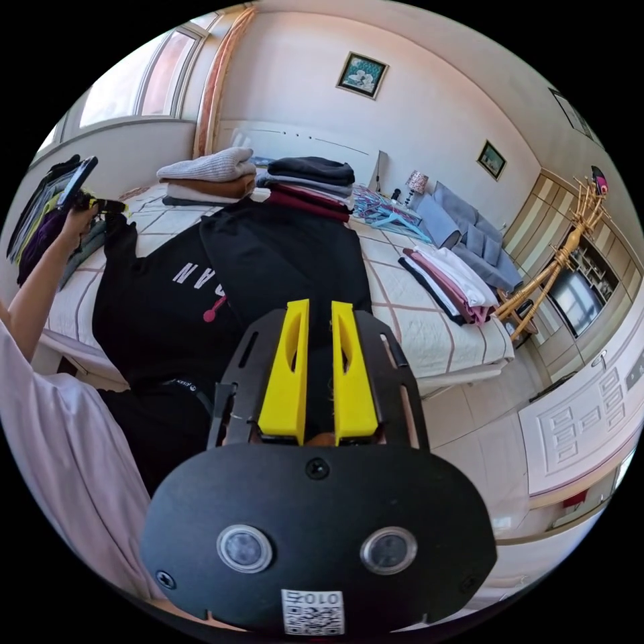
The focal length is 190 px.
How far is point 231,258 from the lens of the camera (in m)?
0.356

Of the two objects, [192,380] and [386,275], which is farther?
[386,275]

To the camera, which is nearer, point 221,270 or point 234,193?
point 221,270

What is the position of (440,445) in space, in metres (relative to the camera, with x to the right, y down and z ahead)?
(0.685, 0.665, 0.819)

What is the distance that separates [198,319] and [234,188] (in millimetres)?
563

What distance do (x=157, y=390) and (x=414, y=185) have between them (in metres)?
2.749

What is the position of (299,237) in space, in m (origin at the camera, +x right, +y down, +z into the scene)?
(-0.063, -0.268, 0.507)

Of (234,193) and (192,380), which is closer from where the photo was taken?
(192,380)

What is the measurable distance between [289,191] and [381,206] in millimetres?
649

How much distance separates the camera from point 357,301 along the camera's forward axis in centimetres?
39.3

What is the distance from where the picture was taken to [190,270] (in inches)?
12.47

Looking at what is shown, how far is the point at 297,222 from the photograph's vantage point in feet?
1.839

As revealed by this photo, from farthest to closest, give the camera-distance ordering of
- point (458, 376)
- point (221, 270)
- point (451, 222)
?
point (451, 222)
point (458, 376)
point (221, 270)

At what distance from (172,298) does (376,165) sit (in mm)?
2503

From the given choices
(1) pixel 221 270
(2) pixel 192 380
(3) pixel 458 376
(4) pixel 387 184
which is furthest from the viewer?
(4) pixel 387 184

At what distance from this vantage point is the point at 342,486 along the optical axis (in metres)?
0.041

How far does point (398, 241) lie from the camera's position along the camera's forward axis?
0.778 meters

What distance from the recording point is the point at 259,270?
355 millimetres

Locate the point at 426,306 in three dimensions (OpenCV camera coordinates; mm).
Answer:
(296, -66, 475)

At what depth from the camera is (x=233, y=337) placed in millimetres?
283

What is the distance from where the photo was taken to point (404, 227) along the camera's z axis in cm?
95.8

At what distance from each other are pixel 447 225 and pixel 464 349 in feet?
5.908

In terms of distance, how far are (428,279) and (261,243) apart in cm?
50.0
